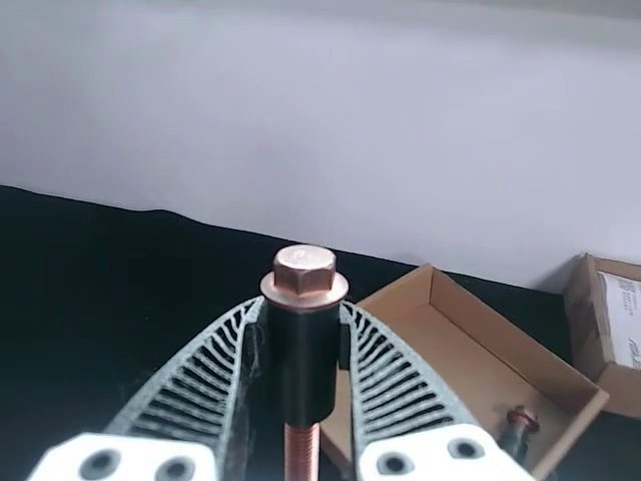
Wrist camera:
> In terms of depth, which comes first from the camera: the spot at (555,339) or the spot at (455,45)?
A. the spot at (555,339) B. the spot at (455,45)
B
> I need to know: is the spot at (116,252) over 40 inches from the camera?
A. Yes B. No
B
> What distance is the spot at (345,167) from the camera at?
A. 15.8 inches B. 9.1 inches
A
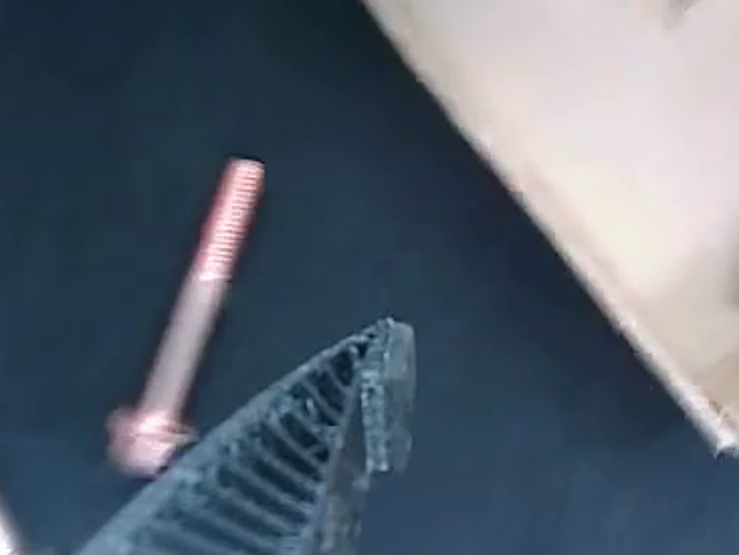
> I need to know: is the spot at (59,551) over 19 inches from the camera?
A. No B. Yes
A
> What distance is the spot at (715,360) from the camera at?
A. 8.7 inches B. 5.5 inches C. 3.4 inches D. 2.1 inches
A
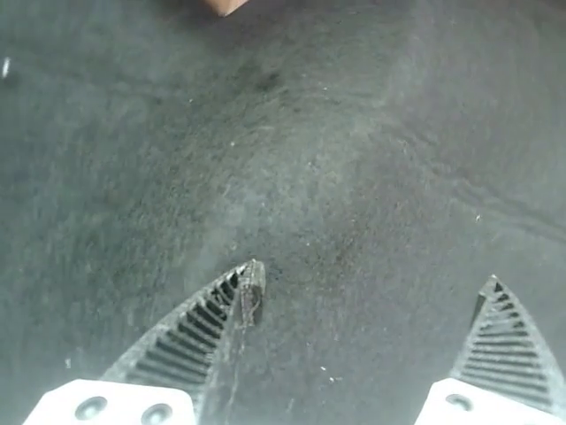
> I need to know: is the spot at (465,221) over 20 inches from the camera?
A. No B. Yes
A
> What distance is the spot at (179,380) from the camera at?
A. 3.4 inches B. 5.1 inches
A
